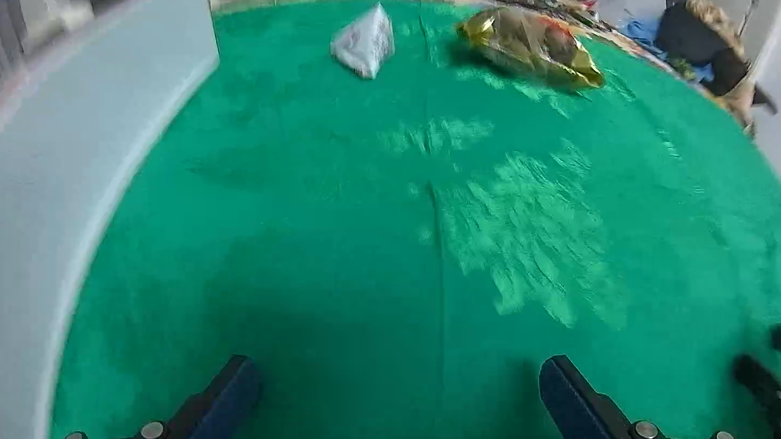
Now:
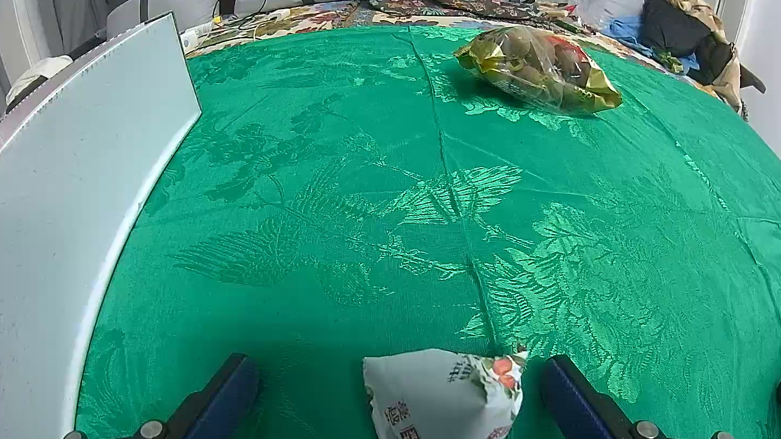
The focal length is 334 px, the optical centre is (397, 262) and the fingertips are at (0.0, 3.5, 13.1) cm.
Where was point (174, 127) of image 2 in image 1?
[192, 73]
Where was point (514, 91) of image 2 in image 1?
[502, 63]
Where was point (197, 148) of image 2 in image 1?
[211, 93]
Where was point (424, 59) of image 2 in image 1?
[426, 29]
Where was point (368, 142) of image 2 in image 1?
[362, 98]
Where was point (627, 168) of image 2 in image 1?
[603, 143]
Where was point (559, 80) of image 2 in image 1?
[546, 57]
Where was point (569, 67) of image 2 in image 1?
[556, 47]
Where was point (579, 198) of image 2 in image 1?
[548, 163]
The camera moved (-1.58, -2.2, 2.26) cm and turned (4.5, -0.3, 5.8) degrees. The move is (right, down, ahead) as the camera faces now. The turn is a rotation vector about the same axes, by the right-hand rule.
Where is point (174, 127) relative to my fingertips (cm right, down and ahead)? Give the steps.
Same point in image 1: (192, 73)
Lens distortion: too large to triangulate
Estimated depth ≈ 19.1 cm
Right of the camera ≈ -16.4 cm
Down from the camera ≈ -9.9 cm
Offset = (right, down, depth) - fingertips = (-16.4, -9.9, 19.1) - (0.0, 3.5, 13.1) = (-16.4, -13.4, 6.0) cm
Between the fingers? no
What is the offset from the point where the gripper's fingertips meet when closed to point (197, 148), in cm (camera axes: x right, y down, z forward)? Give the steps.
Same point in image 1: (211, 93)
Lens distortion: too large to triangulate
Estimated depth ≈ 19.5 cm
Right of the camera ≈ -14.1 cm
Down from the camera ≈ -8.1 cm
Offset = (right, down, depth) - fingertips = (-14.1, -8.1, 19.5) - (0.0, 3.5, 13.1) = (-14.1, -11.6, 6.4) cm
Between the fingers? no
